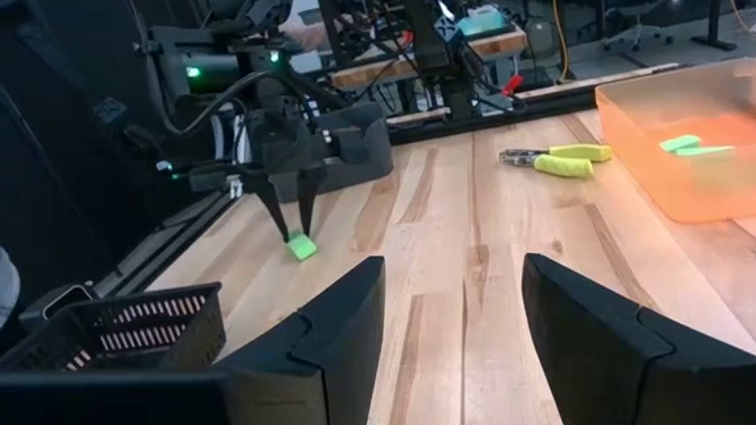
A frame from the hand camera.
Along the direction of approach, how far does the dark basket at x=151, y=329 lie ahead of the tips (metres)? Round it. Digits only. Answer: 0.21
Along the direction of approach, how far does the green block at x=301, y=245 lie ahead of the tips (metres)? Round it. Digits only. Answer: 0.33
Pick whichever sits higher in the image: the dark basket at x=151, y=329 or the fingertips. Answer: the fingertips
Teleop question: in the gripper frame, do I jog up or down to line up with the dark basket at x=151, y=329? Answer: down
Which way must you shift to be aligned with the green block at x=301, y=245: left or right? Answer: left
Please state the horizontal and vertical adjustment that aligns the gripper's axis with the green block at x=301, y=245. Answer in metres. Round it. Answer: 0.14 to the left, then 0.15 down
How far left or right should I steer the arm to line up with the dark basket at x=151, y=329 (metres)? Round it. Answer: 0.24 to the left
